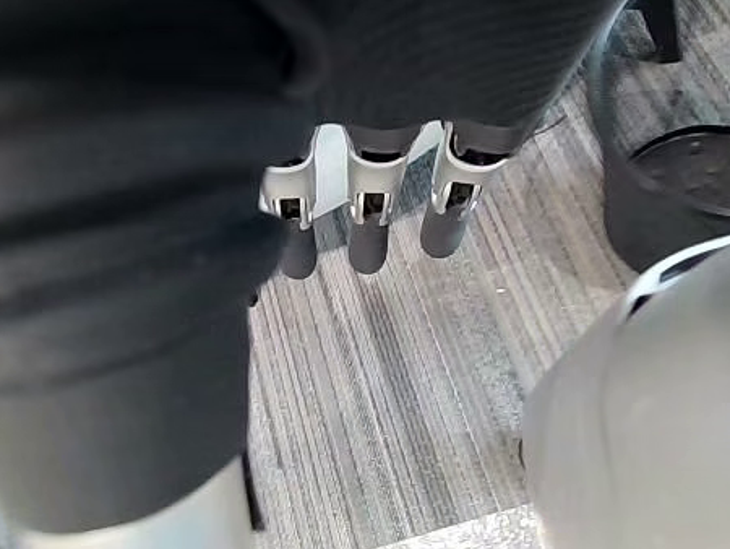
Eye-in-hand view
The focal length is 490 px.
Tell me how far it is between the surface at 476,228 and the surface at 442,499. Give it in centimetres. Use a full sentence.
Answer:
The actual distance between the surface at 476,228 and the surface at 442,499 is close to 32.8 cm.
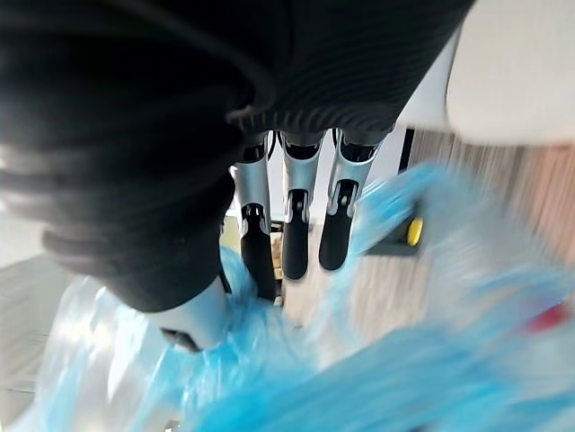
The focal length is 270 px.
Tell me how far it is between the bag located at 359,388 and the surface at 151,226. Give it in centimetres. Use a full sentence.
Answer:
The actual distance between the bag located at 359,388 and the surface at 151,226 is close to 13.6 cm.
